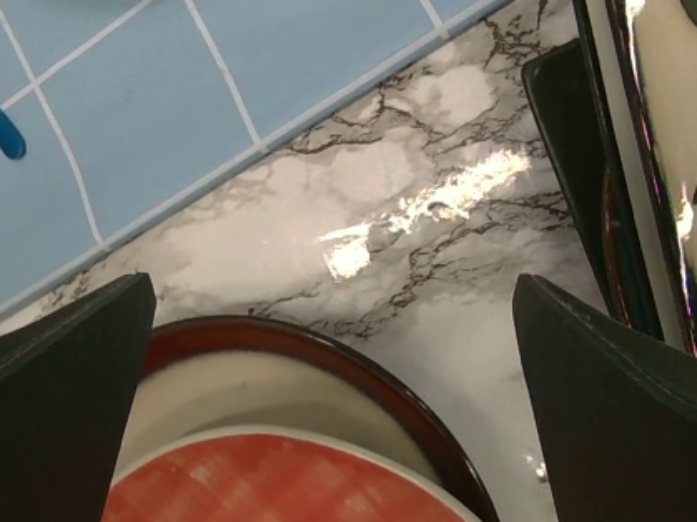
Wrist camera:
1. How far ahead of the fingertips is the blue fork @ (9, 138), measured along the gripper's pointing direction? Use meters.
It's 0.131 meters.
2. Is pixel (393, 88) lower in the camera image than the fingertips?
No.
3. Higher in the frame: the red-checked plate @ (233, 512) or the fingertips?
In the frame, the fingertips appear higher than the red-checked plate @ (233, 512).
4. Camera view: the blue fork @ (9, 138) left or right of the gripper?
Should be left.
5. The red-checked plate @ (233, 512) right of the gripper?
no
